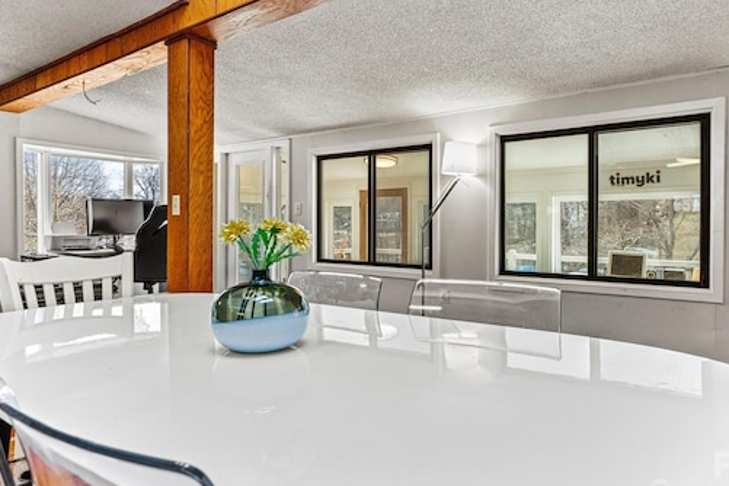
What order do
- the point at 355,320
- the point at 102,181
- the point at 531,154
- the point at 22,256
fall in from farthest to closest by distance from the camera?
the point at 102,181, the point at 22,256, the point at 531,154, the point at 355,320

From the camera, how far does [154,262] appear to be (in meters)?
4.87

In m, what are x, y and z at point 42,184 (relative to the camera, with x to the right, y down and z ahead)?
(-3.50, -0.65, 5.81)

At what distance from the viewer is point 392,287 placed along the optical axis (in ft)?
16.3

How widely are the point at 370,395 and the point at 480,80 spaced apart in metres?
3.27

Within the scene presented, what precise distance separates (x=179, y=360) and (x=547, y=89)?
343 cm

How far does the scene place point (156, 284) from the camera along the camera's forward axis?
5425 millimetres

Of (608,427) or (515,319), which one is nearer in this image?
(608,427)

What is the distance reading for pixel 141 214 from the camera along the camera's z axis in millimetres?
6031

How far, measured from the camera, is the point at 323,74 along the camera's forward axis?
3932 mm

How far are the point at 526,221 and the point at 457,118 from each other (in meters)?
1.11

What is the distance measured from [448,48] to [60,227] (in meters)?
4.81

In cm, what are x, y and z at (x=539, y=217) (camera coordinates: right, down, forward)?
(143, -21, 408)

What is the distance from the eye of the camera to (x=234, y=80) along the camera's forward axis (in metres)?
4.32

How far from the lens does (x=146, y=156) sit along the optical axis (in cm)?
650

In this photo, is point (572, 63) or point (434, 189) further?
point (434, 189)

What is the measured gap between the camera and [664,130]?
3.45 meters

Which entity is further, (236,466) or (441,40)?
(441,40)

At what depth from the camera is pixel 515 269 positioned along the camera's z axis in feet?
13.8

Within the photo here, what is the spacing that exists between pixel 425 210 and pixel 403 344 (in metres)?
3.61

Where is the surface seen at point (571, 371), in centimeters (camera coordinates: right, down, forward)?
(41, 25, 99)

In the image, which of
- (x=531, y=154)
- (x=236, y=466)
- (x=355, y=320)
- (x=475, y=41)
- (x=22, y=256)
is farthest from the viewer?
(x=22, y=256)

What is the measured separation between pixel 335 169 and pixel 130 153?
265cm
